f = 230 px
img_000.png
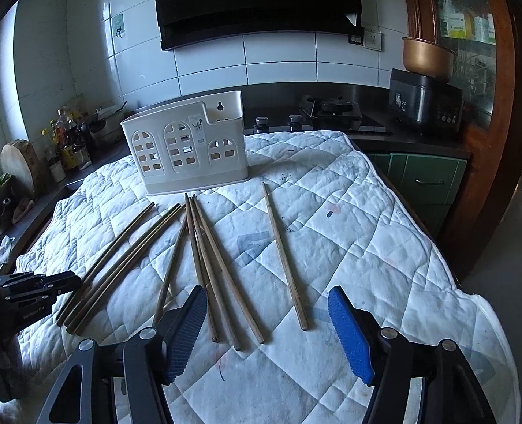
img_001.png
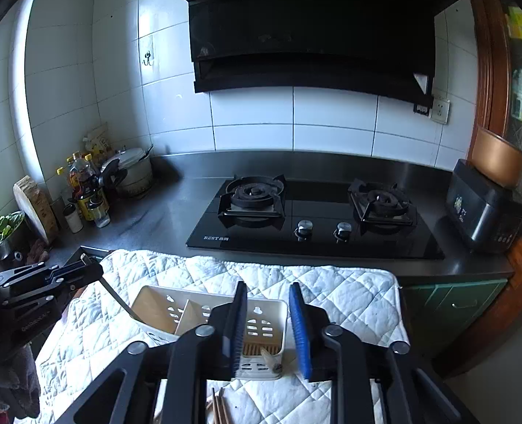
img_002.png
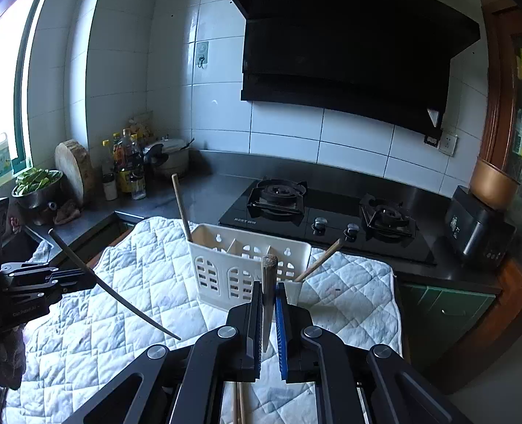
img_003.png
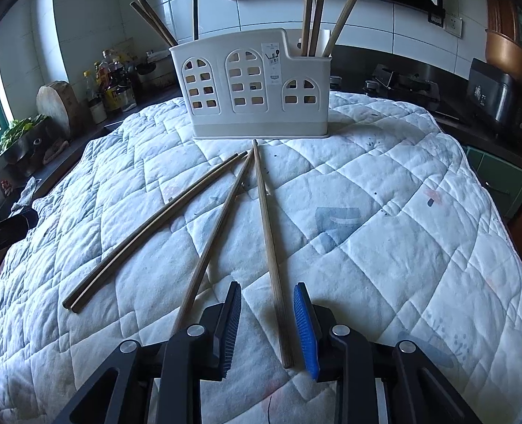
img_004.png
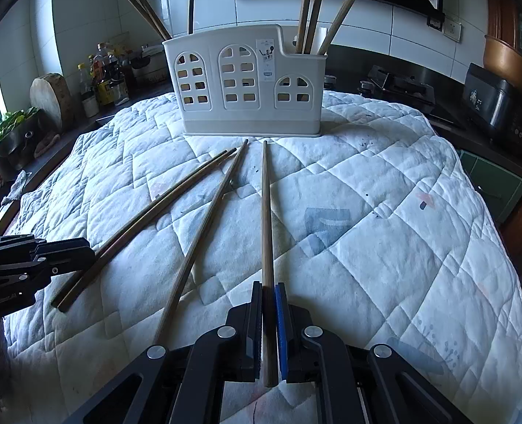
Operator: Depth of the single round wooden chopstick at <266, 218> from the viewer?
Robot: About 16.7 centimeters.
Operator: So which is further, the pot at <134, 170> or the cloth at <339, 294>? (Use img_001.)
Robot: My answer is the pot.
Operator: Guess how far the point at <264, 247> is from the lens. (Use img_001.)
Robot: It's 57.5 centimeters away.
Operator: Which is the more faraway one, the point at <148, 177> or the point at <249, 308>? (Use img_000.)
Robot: It would be the point at <148, 177>.
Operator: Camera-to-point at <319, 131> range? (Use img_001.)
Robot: 83.5 centimeters from the camera.
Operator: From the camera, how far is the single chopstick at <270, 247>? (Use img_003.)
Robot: It's about 15.7 centimeters away.
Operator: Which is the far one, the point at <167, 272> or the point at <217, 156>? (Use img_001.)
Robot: The point at <217, 156>, it's more distant.
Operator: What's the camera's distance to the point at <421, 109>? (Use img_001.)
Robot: About 67.4 centimeters.
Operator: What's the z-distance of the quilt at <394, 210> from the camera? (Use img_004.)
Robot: 17.5 centimeters or so.
